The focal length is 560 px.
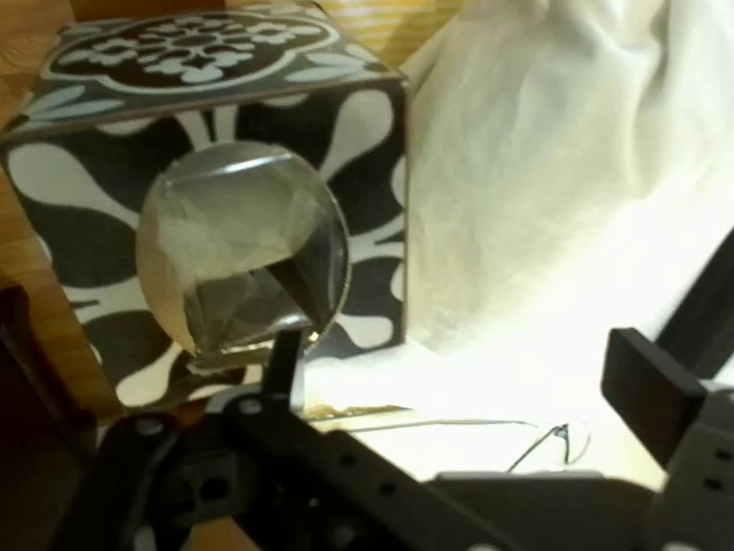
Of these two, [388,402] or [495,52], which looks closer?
[495,52]

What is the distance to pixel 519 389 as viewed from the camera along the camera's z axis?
384 millimetres

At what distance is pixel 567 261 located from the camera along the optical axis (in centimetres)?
29.1

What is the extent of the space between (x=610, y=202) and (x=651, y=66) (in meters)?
0.065

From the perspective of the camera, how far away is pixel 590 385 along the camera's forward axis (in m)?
0.400

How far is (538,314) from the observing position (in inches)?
12.28

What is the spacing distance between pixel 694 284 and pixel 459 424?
0.191 meters

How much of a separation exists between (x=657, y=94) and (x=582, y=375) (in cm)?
19.3

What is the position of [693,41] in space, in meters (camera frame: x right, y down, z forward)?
(0.153, -0.110, 0.268)

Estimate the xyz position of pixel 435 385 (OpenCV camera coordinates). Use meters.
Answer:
(0.045, 0.072, 0.368)

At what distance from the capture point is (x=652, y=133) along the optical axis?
26.6 cm

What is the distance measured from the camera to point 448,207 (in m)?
0.302

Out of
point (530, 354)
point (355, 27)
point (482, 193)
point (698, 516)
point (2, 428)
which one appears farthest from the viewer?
point (2, 428)

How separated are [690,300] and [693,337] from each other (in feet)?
0.082

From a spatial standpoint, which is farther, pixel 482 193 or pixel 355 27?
pixel 355 27

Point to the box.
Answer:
[205, 221]

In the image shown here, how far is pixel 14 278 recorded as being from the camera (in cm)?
126.4

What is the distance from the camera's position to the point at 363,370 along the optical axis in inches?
14.31
